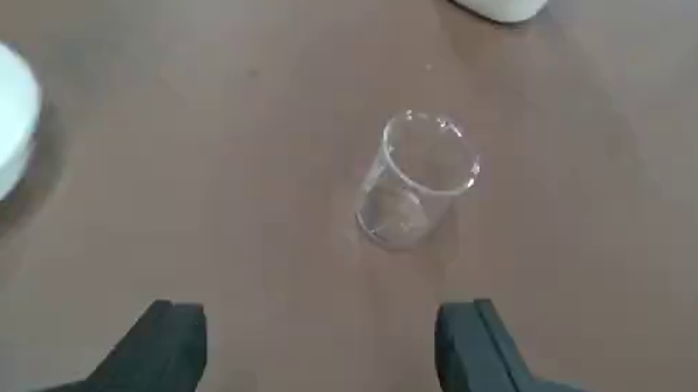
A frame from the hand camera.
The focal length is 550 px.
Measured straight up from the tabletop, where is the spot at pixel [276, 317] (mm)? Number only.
0
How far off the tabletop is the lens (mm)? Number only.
295
